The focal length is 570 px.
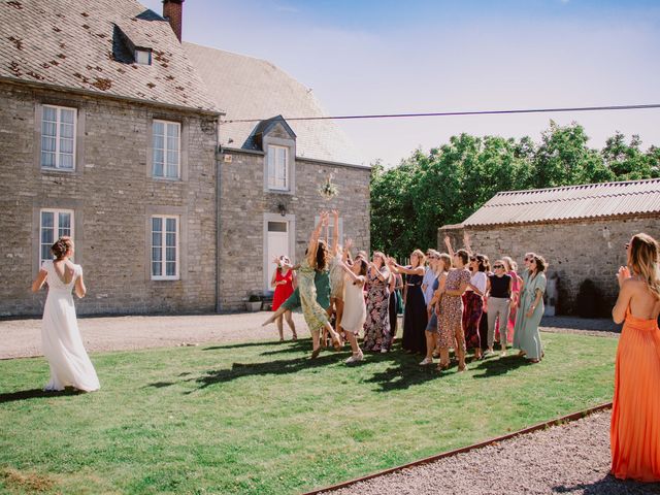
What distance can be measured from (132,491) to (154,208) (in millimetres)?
15817

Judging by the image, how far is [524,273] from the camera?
412 inches

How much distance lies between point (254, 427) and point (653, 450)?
11.6 ft

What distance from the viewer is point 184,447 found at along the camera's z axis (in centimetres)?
512

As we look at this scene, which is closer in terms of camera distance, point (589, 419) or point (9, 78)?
point (589, 419)

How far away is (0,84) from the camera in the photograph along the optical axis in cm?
1638

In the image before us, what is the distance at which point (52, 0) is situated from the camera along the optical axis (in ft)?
64.3

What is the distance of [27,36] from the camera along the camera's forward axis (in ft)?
58.4

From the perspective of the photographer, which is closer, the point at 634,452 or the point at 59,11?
the point at 634,452

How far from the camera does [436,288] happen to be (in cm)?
961

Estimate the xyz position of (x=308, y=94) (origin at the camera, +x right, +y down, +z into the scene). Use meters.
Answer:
(-0.97, -7.04, 26.33)

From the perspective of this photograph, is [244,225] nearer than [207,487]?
No

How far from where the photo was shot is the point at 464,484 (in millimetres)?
4387

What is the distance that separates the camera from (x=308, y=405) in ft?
21.6

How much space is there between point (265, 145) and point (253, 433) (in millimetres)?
17089

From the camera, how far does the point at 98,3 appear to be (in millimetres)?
20734

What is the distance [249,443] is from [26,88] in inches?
611

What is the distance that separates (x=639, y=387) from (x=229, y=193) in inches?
687

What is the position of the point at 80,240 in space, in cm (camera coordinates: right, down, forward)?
(-763, -21, 1755)

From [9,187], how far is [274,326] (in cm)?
880

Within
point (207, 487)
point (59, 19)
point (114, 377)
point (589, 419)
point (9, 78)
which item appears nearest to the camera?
point (207, 487)

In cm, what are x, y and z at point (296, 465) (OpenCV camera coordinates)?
(-27, 179, 469)

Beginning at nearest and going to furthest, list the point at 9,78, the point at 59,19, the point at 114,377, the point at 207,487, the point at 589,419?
1. the point at 207,487
2. the point at 589,419
3. the point at 114,377
4. the point at 9,78
5. the point at 59,19
